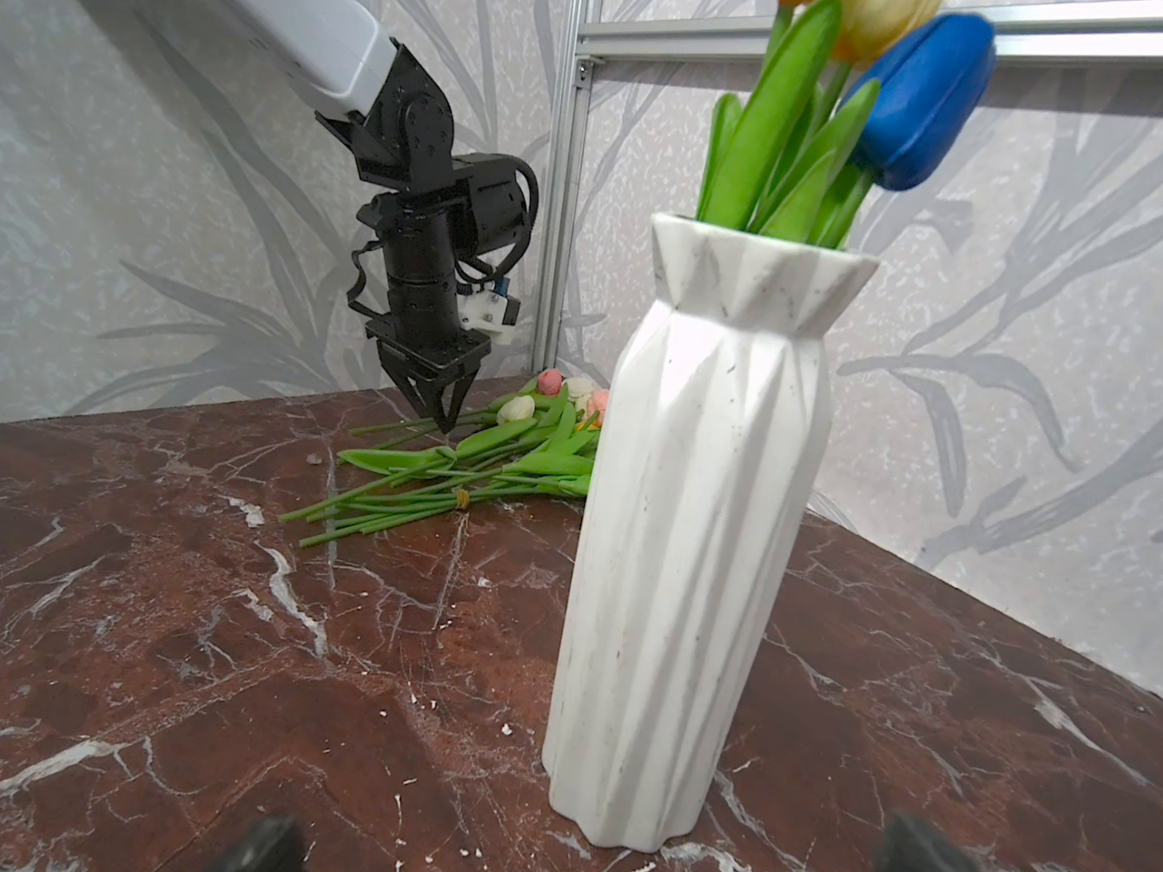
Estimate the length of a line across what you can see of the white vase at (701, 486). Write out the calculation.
Physical size: about 23.5 cm
Edges: (609, 846), (765, 239)
Apparent size = sqrt((765 - 609)^2 + (846 - 239)^2) = 627 px
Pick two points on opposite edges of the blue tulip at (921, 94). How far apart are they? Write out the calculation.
Physical size: about 3.0 cm
Edges: (875, 64), (964, 123)
Apparent size = sqrt((964 - 875)^2 + (123 - 64)^2) = 107 px
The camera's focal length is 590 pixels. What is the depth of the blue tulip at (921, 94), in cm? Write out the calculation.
Depth = focal length * physical size / apparent size = 590 * 3.0 / 107 = 16.5 cm
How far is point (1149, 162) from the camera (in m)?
0.418
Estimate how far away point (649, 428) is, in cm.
18.9
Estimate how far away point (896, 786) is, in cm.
32.2
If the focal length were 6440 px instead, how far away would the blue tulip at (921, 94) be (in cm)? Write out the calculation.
Depth = focal length * physical size / apparent size = 6440 * 3.0 / 107 = 180.6 cm
